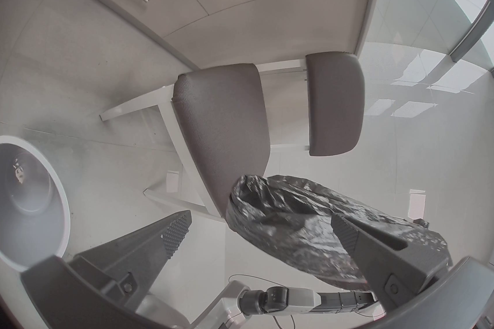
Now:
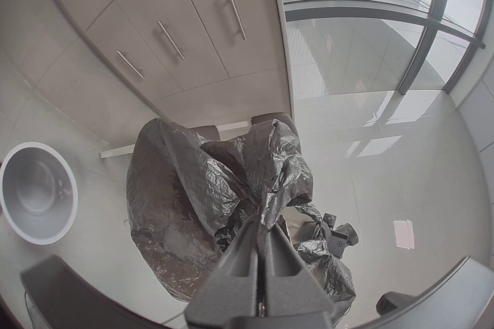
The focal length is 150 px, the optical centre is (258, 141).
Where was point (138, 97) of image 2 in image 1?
[145, 35]
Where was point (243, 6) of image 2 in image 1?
out of view
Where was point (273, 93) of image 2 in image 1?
[341, 24]
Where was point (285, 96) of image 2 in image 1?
[355, 31]
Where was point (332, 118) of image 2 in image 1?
[380, 70]
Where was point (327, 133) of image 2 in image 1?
[374, 87]
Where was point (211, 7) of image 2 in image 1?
out of view
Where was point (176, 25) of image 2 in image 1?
out of view
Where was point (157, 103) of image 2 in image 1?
[171, 37]
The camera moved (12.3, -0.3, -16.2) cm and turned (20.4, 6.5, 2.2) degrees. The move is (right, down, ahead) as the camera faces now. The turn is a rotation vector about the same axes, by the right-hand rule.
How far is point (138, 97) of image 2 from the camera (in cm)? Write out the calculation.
In image 1: (145, 35)
Lens distortion: too large to triangulate
Depth by eye ≈ 67.3 cm
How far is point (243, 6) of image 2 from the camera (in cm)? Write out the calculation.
In image 1: out of view, so can't triangulate
Depth by eye ≈ 32.1 cm
